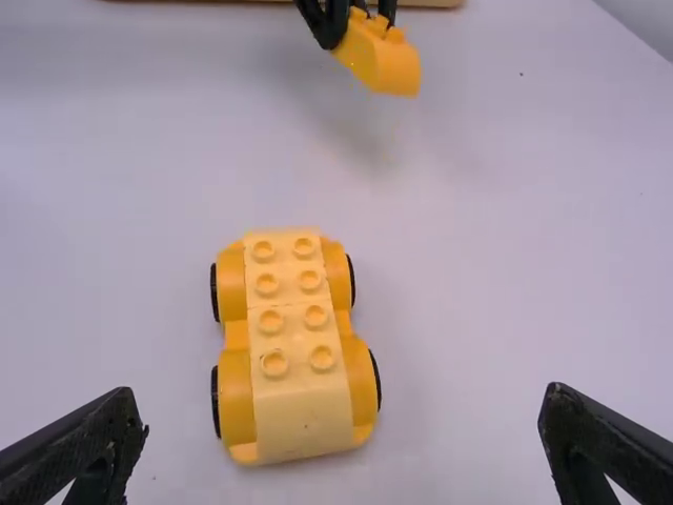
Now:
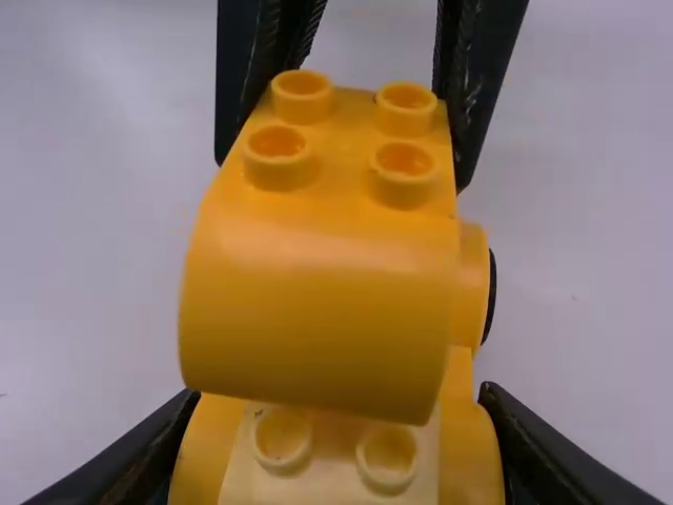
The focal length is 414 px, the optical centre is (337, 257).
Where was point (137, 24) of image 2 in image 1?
[41, 114]
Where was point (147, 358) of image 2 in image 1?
[163, 368]
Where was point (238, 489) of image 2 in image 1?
[264, 397]
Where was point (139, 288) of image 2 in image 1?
[139, 326]
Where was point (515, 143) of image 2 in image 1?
[364, 170]
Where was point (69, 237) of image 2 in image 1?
[69, 304]
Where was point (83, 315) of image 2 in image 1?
[105, 354]
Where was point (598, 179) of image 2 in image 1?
[419, 186]
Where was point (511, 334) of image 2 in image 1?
[383, 295]
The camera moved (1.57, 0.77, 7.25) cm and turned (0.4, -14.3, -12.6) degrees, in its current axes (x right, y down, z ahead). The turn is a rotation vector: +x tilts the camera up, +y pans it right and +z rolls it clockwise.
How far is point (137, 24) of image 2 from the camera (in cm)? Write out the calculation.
In image 1: (41, 114)
Lens distortion: small
With the camera's turn undone = (41, 114) rotated by (-0.4, 14.3, 12.6) degrees = (207, 91)
Parallax in x = 207 - 137 = 70 px
Pixels from centre = 207 - 337 = -130 px
Depth = (focal length * move right - pixels from centre * move ahead) / parallax = (414 * 1.57 - (-130) * 7.25) / 70 = (649.98 - (-942.5)) / 70 = 1592.48 / 70 = 22.7 cm
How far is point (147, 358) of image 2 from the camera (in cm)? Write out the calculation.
In image 1: (163, 368)
Lens distortion: small
With the camera's turn undone = (163, 368) rotated by (-0.4, 14.3, 12.6) degrees = (256, 336)
Parallax in x = 256 - 147 = 109 px
Pixels from centre = 256 - 337 = -81 px
Depth = (focal length * move right - pixels from centre * move ahead) / parallax = (414 * 1.57 - (-81) * 7.25) / 109 = (649.98 - (-587.25)) / 109 = 1237.23 / 109 = 11.4 cm
